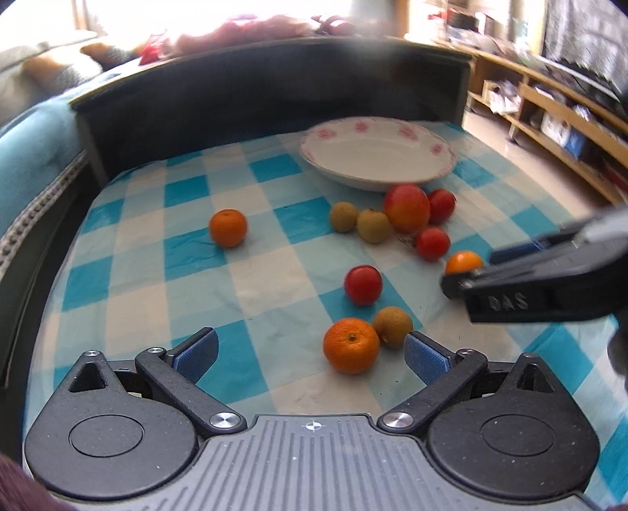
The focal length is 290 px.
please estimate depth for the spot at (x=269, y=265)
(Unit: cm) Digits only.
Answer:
23.1
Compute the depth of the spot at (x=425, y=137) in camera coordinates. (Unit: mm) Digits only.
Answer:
339
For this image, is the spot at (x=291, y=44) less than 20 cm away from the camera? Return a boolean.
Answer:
False
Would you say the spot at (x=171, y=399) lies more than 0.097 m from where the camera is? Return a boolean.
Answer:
False
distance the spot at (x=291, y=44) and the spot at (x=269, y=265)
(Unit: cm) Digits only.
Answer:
29.4
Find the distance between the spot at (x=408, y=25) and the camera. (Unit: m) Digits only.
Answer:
1.821
